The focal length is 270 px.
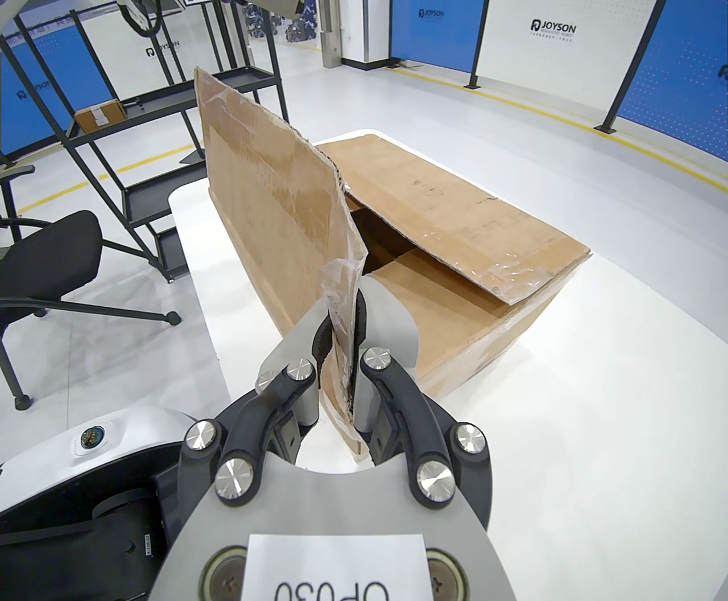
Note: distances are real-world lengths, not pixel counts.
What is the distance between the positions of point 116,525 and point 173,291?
3.262ft

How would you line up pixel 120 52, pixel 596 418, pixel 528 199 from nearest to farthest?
pixel 596 418 → pixel 528 199 → pixel 120 52

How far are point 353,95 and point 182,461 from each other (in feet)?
11.794

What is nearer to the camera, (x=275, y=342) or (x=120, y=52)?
(x=275, y=342)

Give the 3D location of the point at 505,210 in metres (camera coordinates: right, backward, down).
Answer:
(0.150, -0.252, -0.080)

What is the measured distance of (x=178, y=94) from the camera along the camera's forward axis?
41.83 inches

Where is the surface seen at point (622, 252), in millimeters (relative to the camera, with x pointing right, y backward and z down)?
(1354, -1229, -211)

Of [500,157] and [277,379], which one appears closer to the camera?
[277,379]

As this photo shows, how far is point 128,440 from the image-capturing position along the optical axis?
54.5cm

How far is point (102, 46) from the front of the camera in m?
2.333

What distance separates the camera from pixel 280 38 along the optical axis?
3.762 m

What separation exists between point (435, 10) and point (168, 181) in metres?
3.289

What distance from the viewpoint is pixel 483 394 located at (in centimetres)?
31.0

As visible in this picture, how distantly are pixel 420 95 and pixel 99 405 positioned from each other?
349.8cm

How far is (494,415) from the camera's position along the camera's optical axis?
0.967 feet

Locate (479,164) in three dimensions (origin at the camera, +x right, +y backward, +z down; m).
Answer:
(0.915, -1.831, -0.907)

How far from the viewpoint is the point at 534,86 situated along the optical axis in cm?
231.6

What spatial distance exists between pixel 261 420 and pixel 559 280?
0.240 m

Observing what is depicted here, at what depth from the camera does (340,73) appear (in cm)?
346.7

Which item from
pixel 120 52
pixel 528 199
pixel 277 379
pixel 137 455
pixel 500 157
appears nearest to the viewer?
pixel 277 379

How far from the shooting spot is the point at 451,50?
271.8 cm

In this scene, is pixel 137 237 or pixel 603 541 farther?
pixel 137 237

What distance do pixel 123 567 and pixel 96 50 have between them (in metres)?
3.947
